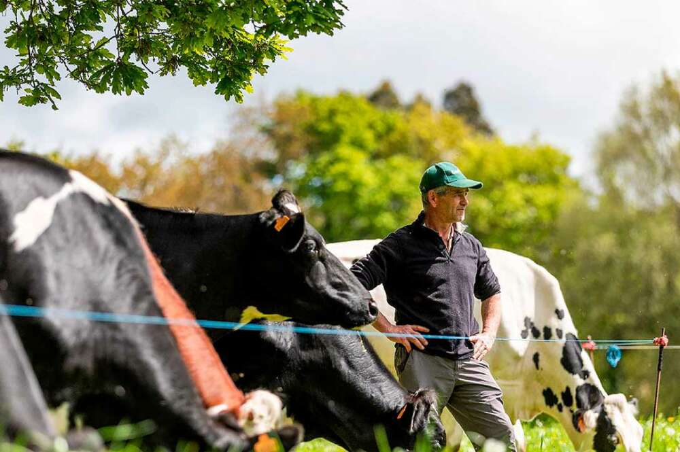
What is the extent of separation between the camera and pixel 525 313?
10773 millimetres

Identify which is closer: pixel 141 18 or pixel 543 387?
pixel 141 18

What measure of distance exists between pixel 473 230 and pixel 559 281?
12.0m

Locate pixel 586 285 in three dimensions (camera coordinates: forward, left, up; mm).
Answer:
(32406, -7898, -1917)

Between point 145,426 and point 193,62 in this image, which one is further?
point 193,62

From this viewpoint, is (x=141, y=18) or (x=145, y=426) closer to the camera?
(x=145, y=426)

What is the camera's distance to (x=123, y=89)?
905cm

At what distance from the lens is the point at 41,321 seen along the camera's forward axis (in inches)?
160

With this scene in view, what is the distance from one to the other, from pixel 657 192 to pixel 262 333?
101 feet

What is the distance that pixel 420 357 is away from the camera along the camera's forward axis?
23.2 feet

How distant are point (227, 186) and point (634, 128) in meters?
16.7

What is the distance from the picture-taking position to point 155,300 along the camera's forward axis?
4.13m

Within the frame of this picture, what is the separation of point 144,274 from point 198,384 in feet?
1.96

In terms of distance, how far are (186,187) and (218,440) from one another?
36.0 meters

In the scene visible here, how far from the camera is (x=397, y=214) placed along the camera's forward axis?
4772cm

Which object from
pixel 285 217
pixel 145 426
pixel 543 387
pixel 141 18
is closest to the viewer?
pixel 145 426

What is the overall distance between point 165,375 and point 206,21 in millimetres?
4811

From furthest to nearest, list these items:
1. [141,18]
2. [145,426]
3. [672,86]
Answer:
[672,86]
[141,18]
[145,426]

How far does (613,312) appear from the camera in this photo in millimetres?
32094

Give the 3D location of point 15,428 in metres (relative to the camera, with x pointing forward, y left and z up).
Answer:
(3.15, 1.01, -0.63)

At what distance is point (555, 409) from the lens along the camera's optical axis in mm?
10492

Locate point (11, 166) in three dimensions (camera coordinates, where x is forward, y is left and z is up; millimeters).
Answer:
(4434, 1438, 259)

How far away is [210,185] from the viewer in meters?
42.2
